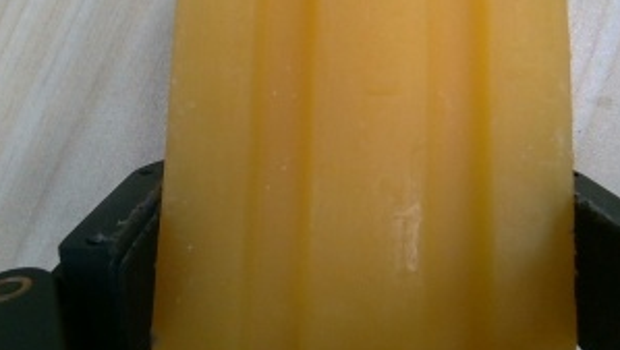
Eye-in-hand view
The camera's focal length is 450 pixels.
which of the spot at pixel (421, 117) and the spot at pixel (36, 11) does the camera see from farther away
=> The spot at pixel (36, 11), by depth.
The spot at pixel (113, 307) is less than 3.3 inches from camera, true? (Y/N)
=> Y
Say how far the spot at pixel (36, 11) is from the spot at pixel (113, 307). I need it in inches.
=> 3.4 inches or so.
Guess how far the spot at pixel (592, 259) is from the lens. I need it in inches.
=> The camera is 2.9 inches from the spot at pixel (592, 259).
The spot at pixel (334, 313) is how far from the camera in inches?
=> 2.7 inches or so.
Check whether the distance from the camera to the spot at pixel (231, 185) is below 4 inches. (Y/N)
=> Y
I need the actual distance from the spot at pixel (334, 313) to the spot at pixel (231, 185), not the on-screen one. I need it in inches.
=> Approximately 1.0 inches.
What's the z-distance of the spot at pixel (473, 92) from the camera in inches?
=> Estimated at 2.7 inches.
